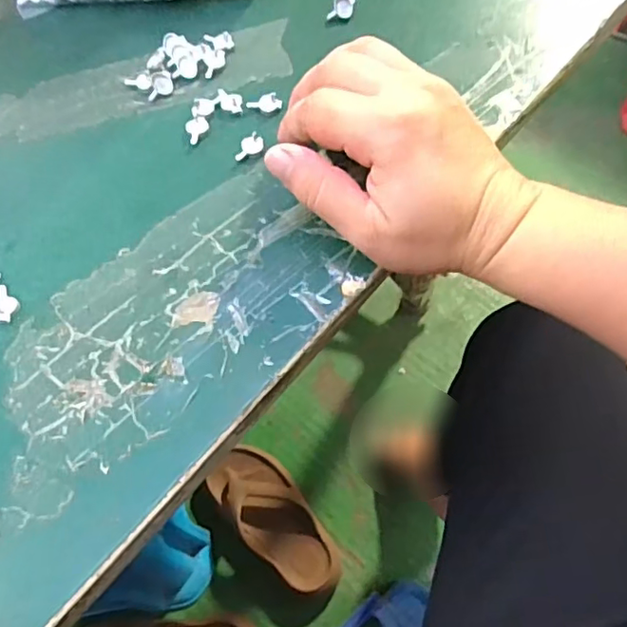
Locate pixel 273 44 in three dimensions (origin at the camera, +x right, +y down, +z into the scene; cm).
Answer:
(-2.3, -15.2, 33.5)

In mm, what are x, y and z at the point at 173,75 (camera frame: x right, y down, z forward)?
(-76, -129, 323)

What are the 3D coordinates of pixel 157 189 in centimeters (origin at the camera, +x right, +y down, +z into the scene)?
(-7.7, -6.1, 29.3)

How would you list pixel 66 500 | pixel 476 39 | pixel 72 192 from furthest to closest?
1. pixel 476 39
2. pixel 72 192
3. pixel 66 500

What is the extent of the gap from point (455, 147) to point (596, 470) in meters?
0.296

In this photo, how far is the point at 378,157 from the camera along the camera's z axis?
23.3 centimetres

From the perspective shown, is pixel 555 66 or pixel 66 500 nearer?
pixel 66 500

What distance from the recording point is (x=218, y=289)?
0.865ft

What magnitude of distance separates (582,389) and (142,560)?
1.914ft

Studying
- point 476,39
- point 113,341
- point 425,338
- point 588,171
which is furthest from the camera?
point 588,171

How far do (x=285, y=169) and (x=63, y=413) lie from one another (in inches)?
5.41

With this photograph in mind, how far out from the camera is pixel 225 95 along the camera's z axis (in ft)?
1.031

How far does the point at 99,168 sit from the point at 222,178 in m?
0.064

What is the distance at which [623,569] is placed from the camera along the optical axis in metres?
0.384

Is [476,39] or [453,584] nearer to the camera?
[476,39]

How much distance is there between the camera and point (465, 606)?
1.372 ft

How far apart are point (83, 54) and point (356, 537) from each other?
0.778m

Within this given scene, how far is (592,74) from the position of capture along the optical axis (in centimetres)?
123.9

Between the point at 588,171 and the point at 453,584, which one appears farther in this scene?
the point at 588,171

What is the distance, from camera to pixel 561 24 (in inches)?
12.98

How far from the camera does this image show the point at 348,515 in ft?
3.012

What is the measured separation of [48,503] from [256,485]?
67.0cm

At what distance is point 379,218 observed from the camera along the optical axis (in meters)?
0.240
